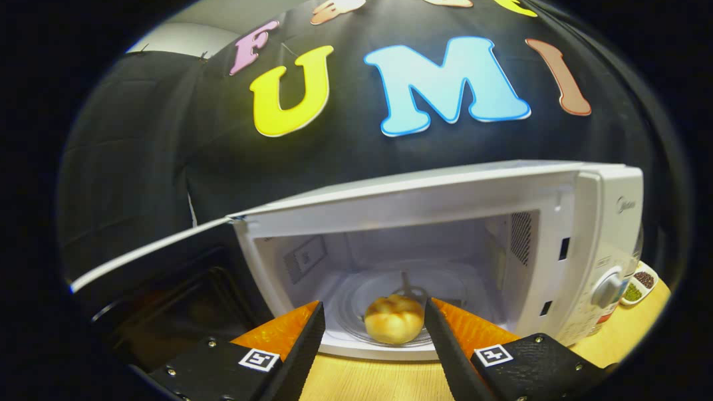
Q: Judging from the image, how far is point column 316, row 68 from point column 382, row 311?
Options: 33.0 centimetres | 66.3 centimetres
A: 66.3 centimetres
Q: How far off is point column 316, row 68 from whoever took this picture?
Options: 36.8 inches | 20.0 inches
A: 20.0 inches
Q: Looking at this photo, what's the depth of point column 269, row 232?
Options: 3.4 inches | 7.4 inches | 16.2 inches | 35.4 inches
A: 7.4 inches
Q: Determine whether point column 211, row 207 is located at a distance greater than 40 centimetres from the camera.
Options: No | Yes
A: Yes
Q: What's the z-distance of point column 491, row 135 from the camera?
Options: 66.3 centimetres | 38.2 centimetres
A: 38.2 centimetres
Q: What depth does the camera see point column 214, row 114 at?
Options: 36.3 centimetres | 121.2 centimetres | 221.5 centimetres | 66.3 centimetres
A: 66.3 centimetres
